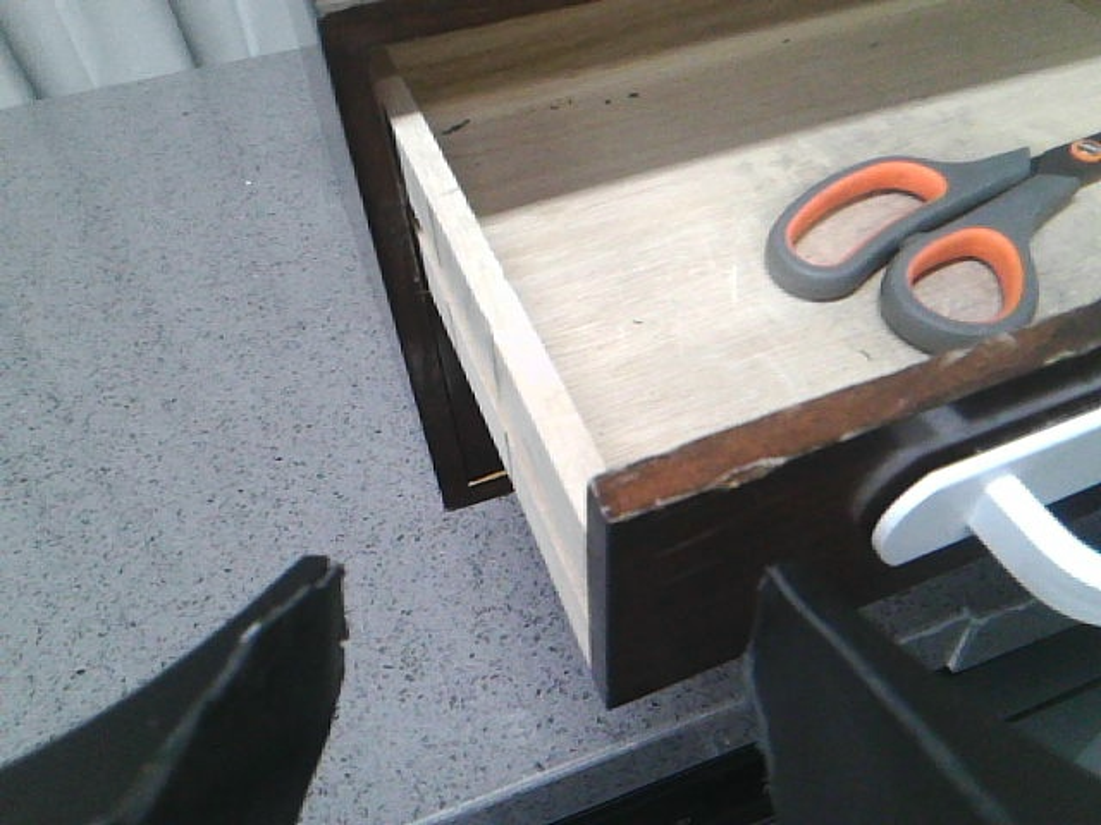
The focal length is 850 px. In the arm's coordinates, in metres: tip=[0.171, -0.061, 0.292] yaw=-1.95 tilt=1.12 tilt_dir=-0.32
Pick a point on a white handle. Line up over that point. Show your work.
White handle: pixel (990, 499)
Where the gripper would land: below the image
Offset right in the image ≈ 0.080 m
Offset up in the image ≈ 0.037 m
Image right, in the arm's axes = (cos(yaw), sin(yaw)) = (cos(-1.95), sin(-1.95)) = (-0.370, -0.929)
Image up, in the arm's axes = (-sin(yaw), cos(yaw)) = (0.929, -0.370)
Move = offset right × image right + offset up × image up = 0.080 × (-0.370, -0.929) + 0.037 × (0.929, -0.370) = (0.005, -0.088) m
Goal = tip + move = (0.171, -0.061) + (0.005, -0.088) = (0.176, -0.149) m
Length of the move = √(0.005² + (-0.088)²) = 0.088 m
Already lined up (within 0.02 m)? 0.088 ≥ 0.02, so no
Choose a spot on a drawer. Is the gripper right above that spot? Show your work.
Drawer: pixel (688, 518)
Where the gripper would land: below the image
Offset right in the image ≈ 0.022 m
Offset up in the image ≈ 0.023 m
Image right, in the arm's axes = (cos(yaw), sin(yaw)) = (cos(-1.95), sin(-1.95)) = (-0.370, -0.929)
Image up, in the arm's axes = (-sin(yaw), cos(yaw)) = (0.929, -0.370)
Move = offset right × image right + offset up × image up = 0.022 × (-0.370, -0.929) + 0.023 × (0.929, -0.370) = (0.013, -0.029) m
Goal = tip + move = (0.171, -0.061) + (0.013, -0.029) = (0.184, -0.090) m
Length of the move = √(0.013² + (-0.029)²) = 0.032 m
Lined up (within 0.02 m)? 0.032 ≥ 0.02, so no
